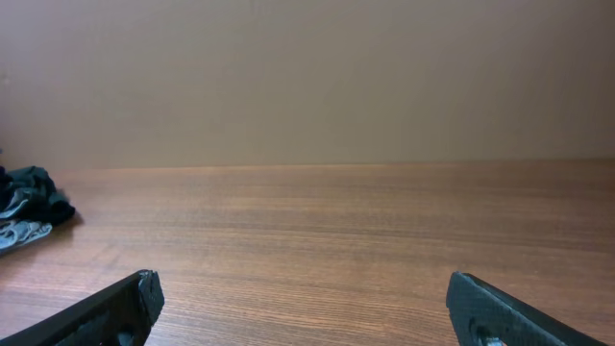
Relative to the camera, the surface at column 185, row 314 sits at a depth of 329mm.
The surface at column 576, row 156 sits 528mm from the camera.
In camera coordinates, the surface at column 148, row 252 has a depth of 437mm.
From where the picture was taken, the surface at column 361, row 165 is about 609mm away.
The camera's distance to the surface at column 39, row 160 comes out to 820mm.
